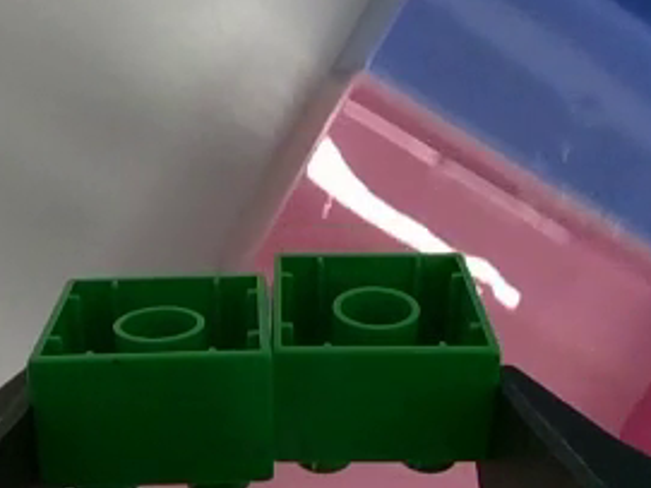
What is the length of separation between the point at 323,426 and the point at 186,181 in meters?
0.20

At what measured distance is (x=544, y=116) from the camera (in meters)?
0.33

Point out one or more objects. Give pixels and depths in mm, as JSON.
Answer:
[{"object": "pink tray", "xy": [587, 337], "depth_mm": 344}]

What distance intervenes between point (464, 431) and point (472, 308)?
0.059ft

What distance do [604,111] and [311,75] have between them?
10.3 centimetres

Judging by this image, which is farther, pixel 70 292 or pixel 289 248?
pixel 289 248

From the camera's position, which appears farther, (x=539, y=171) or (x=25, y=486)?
(x=539, y=171)

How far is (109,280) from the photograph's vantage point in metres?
0.15

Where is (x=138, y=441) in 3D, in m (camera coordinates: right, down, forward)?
(-0.025, 0.026, 0.125)

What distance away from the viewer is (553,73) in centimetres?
32.7

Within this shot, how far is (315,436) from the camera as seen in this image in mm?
134

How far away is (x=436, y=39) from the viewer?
0.32 meters

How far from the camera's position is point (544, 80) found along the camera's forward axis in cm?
32.7

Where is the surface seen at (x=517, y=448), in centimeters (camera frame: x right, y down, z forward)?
(2.4, 2.6, 12.1)

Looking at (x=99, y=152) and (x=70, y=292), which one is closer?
(x=70, y=292)

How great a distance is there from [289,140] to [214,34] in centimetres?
4.3

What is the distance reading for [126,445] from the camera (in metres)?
0.12

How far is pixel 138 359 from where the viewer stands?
12.2 centimetres
